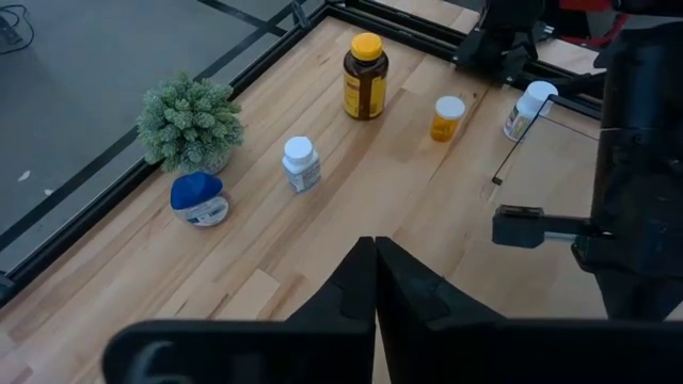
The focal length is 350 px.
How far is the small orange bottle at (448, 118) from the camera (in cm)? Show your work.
Real size ≈ 7.5 cm
Edges: (444, 141), (452, 96)
Apparent size = √((452 - 444)² + (141 - 96)²) = 46 px
Depth = focal length × real size / apparent size = 350 × 7.5 / 46 = 57.1 cm
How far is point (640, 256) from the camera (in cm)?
20.0
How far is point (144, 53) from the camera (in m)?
2.075
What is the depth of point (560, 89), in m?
0.572
